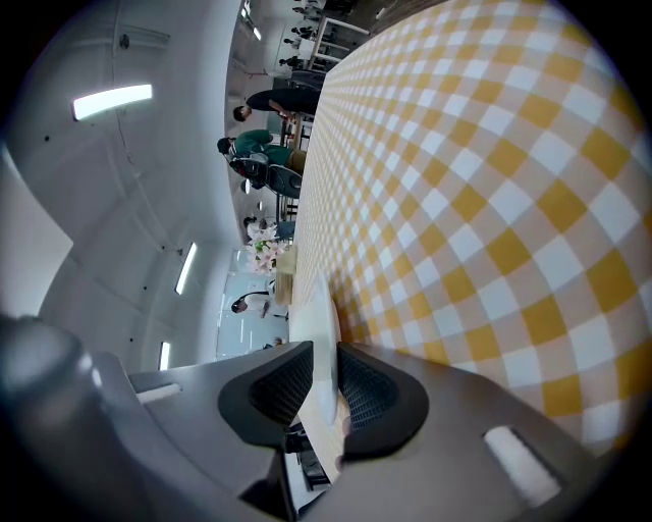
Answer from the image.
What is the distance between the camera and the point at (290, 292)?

approx. 2.3 feet

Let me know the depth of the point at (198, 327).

approx. 9.0 feet

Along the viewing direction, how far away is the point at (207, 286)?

approx. 10.9 feet

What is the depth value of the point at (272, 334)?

approx. 10.4 feet

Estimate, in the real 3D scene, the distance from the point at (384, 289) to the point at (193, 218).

approx. 16.3 feet

